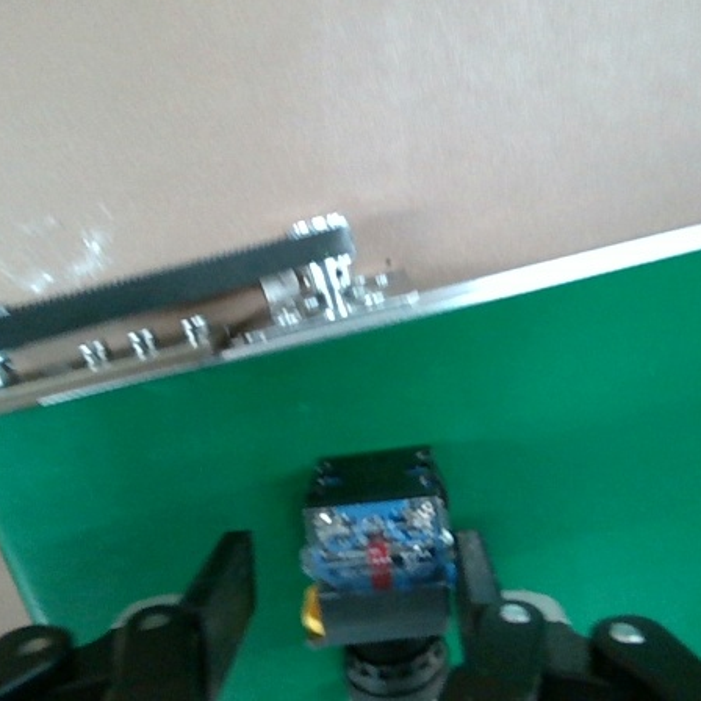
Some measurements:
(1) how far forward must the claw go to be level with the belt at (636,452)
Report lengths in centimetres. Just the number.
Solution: 1.0
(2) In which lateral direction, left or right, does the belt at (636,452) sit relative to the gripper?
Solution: right
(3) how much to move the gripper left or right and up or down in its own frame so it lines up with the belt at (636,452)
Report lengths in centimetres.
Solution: right by 8.0 and up by 2.7
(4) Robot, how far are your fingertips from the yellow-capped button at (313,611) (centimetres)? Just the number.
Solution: 1.8
